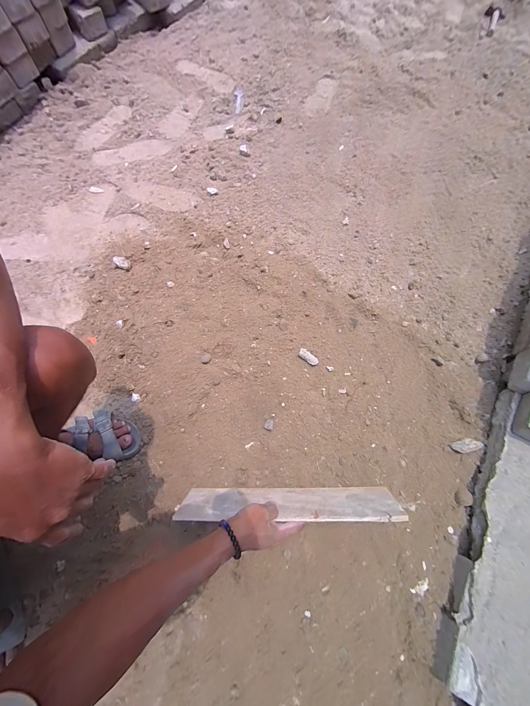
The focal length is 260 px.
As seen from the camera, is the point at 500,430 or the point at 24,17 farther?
the point at 24,17

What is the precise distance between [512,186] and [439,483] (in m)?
1.027

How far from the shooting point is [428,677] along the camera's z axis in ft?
1.592

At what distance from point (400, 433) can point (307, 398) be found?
247 millimetres

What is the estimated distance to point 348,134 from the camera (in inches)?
38.15

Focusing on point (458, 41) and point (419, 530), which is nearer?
point (419, 530)

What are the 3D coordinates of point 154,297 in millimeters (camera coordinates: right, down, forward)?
(-312, -157, 729)

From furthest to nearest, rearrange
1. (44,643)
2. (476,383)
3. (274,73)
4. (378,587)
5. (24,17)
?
(274,73) > (24,17) > (476,383) > (378,587) > (44,643)

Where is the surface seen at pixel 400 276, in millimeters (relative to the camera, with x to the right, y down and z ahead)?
(411, -233, 786)

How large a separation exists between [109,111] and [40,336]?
1145 mm

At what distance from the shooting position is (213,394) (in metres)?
0.651

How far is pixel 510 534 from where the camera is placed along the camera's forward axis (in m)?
0.517

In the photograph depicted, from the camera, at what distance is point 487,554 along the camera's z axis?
516 millimetres

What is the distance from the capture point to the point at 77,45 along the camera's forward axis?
0.952m

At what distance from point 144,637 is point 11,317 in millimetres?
393

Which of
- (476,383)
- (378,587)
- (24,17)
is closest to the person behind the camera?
(378,587)

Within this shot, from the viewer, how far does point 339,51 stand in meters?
1.081

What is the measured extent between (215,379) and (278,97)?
1143 mm

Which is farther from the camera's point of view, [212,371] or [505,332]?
[505,332]

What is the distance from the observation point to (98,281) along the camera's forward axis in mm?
740

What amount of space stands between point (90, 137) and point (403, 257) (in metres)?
1.148

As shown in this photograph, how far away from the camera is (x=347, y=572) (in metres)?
0.544

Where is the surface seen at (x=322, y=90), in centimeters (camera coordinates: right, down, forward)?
(22.9, -104.5, 102.7)
